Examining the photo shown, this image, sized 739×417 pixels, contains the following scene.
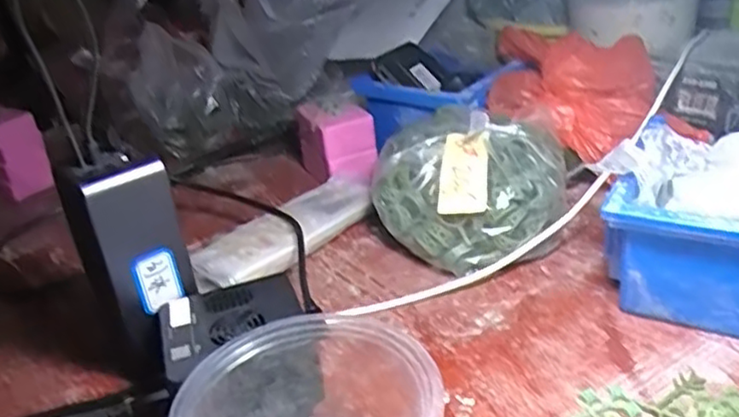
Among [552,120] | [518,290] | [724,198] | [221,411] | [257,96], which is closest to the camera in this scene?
[221,411]

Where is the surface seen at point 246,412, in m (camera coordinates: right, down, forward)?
(-0.061, 0.100, 0.335)

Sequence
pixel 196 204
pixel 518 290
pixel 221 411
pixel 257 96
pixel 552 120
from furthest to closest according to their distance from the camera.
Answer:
pixel 257 96
pixel 196 204
pixel 552 120
pixel 518 290
pixel 221 411

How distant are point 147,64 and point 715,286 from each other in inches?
20.92

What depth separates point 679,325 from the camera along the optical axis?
39.7cm

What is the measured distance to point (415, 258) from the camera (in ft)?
1.615

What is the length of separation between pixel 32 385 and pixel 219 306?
0.471 ft

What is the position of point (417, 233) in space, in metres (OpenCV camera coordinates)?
(0.033, 0.017, 0.471)

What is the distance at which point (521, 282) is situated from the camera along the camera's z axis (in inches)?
17.86

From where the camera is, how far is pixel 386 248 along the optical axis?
506 millimetres

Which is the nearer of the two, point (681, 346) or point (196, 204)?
point (681, 346)

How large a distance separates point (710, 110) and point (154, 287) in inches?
17.05

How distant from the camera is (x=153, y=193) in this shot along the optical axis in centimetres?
36.9

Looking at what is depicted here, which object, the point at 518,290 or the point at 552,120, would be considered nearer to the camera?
the point at 518,290

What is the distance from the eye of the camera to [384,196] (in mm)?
489

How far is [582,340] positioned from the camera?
1.300 ft

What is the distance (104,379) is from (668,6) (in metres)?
0.534

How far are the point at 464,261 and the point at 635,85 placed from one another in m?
0.209

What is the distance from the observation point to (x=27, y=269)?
56.2 cm

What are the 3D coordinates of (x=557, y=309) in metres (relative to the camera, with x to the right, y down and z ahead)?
(0.118, 0.063, 0.427)

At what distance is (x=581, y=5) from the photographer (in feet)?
2.100

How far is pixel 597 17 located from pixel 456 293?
1.033 feet

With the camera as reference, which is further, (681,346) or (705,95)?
(705,95)
